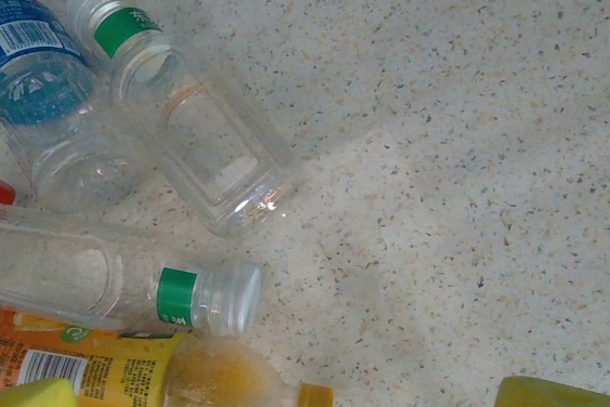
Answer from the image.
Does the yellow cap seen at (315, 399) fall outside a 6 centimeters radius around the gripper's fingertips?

yes

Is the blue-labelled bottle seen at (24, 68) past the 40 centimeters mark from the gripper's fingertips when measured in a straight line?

no

